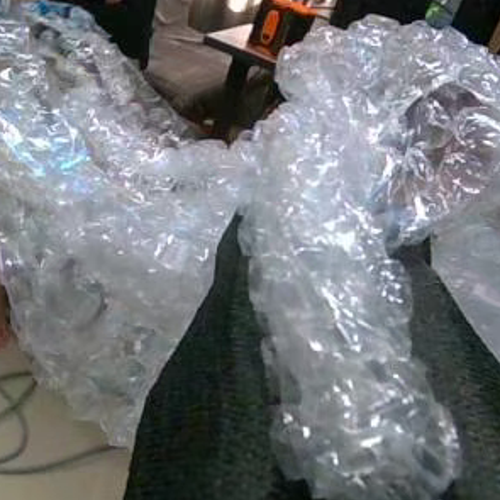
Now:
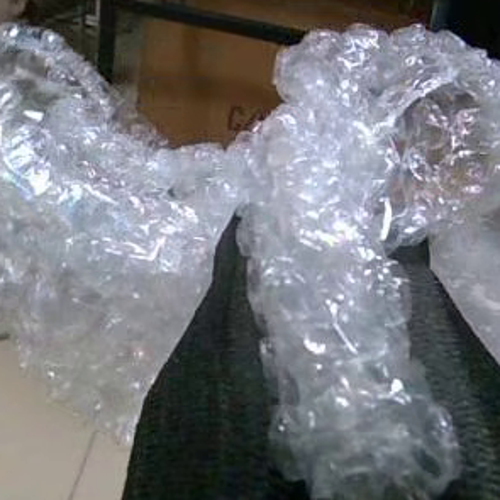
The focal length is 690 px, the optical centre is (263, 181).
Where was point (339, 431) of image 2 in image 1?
moved
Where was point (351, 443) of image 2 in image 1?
moved
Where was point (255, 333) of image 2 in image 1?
on the gripper
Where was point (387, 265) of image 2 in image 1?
on the gripper
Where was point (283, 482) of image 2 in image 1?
on the gripper
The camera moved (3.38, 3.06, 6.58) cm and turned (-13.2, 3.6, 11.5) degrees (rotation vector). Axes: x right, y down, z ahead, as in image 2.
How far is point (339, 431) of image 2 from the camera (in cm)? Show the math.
Match in image 1: it moved, so can't triangulate
Depth by eye ≈ 6.0 cm
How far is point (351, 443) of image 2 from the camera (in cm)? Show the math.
Match in image 1: it moved, so can't triangulate
Depth by eye ≈ 5.9 cm
